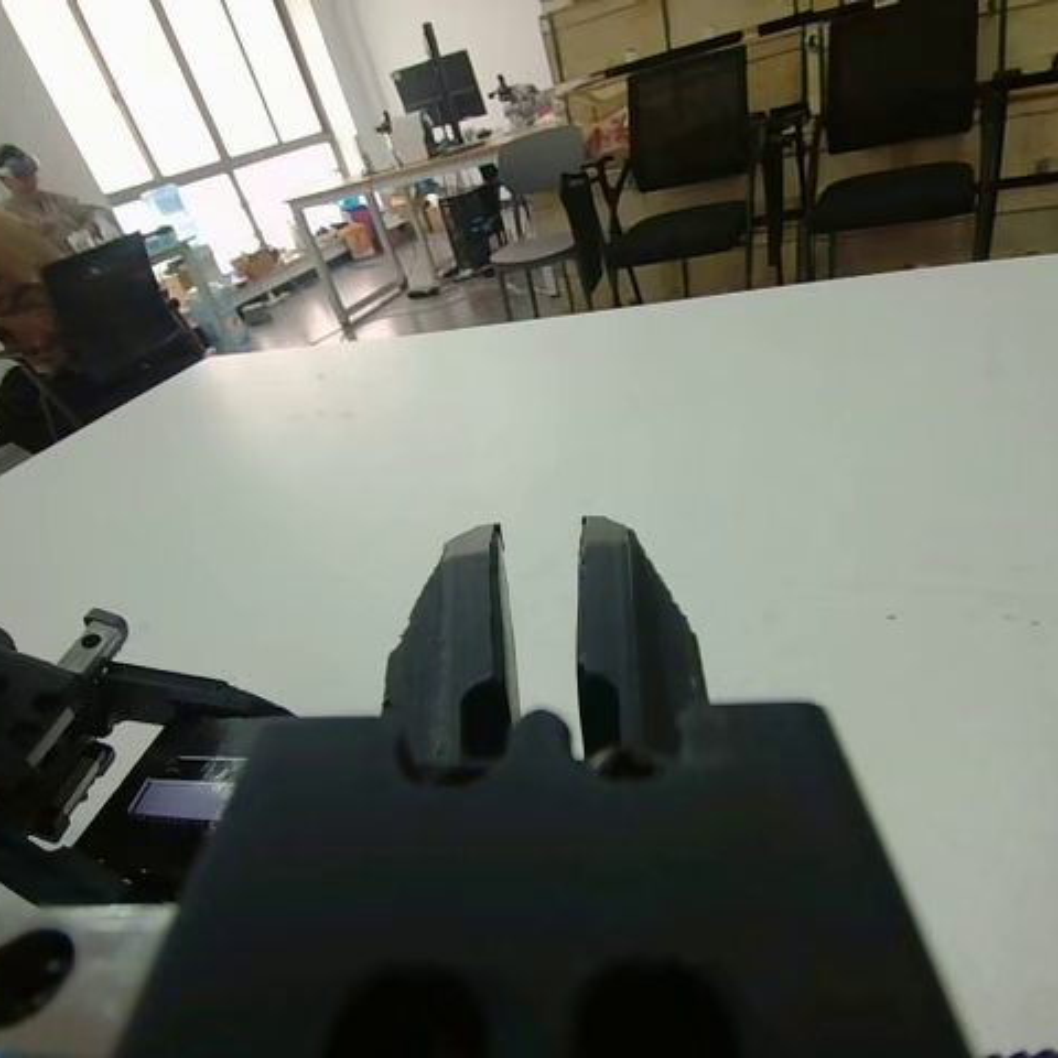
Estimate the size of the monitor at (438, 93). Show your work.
Actual span ≈ 40.4 cm
Edges: (404, 105), (475, 81)
Span in pixels = √((475 − 404)² + (105 − 81)²) = 75 px
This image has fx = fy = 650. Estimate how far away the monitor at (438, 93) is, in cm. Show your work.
Depth = focal length × actual span ÷ span in pixels = 650 × 40.4 ÷ 75 = 350.1 cm
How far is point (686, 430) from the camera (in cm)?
43.1
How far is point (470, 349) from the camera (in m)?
0.70
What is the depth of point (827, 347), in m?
0.48
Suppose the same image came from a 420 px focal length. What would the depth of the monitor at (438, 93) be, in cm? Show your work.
Depth = focal length × actual span ÷ span in pixels = 420 × 40.4 ÷ 75 = 226.2 cm
